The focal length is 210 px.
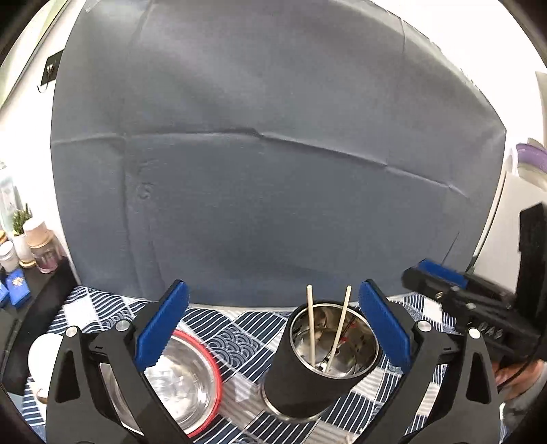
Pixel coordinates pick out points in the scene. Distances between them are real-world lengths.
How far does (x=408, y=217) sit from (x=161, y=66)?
48.2 centimetres

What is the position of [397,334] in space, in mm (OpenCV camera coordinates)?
(50, 45, 64)

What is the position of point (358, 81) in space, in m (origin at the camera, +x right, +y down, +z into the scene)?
(0.125, -0.206, 0.237)

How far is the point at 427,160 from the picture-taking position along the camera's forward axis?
0.305 metres

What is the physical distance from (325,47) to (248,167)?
210 millimetres

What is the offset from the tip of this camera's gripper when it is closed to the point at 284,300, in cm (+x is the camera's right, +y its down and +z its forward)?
(2.5, 11.7, 26.2)

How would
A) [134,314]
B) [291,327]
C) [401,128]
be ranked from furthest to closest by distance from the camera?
1. [134,314]
2. [401,128]
3. [291,327]

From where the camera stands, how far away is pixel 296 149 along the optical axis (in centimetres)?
26.7

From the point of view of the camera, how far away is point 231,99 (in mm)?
228

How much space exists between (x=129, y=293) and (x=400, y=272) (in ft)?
1.966

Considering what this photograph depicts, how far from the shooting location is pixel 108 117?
201 mm

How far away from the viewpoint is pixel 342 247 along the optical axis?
353mm

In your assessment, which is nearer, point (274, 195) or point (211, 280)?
point (274, 195)

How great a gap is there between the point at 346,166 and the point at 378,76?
0.530ft

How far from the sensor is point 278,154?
26.7cm

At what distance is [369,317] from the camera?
0.298ft

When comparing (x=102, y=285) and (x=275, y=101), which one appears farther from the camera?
(x=102, y=285)

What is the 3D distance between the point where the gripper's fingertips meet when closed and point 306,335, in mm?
131

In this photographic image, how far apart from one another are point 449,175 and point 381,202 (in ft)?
0.689

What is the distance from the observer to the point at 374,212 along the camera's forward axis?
13.05 inches

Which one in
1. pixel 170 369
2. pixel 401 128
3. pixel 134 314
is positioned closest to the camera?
pixel 170 369

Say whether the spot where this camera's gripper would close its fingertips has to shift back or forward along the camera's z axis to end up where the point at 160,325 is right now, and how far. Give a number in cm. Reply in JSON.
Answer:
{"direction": "back", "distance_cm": 5.8}

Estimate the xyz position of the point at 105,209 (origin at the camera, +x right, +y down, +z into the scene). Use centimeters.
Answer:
(-26.8, -2.1, 25.9)

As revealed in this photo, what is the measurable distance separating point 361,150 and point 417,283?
0.210 m

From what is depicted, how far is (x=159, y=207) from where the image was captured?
27.3 centimetres

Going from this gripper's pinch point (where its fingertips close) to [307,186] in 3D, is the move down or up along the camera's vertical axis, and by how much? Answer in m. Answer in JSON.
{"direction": "up", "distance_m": 0.086}

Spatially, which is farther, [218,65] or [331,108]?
[331,108]
